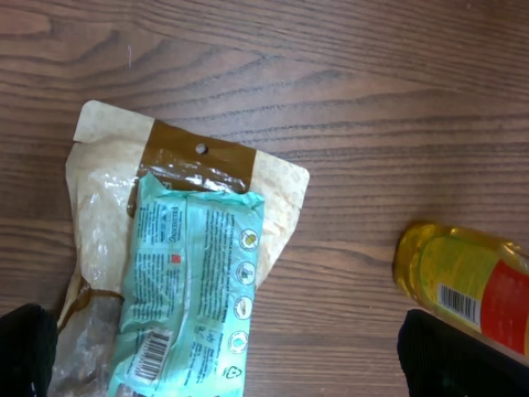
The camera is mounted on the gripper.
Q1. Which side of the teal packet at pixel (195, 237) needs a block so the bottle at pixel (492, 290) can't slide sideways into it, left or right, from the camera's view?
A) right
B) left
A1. A

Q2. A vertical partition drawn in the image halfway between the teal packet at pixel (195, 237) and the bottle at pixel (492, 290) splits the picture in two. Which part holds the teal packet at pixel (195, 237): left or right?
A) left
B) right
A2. A

